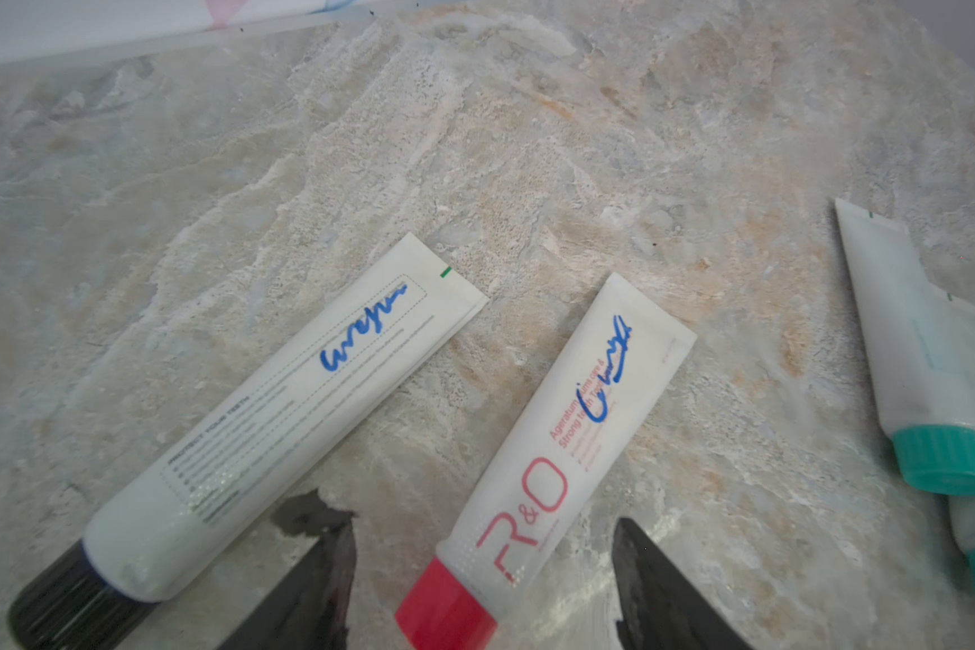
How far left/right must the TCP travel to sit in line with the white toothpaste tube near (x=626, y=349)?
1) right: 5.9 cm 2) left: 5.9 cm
1
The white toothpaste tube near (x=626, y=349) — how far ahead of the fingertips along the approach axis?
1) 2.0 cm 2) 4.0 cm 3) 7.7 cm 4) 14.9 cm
3
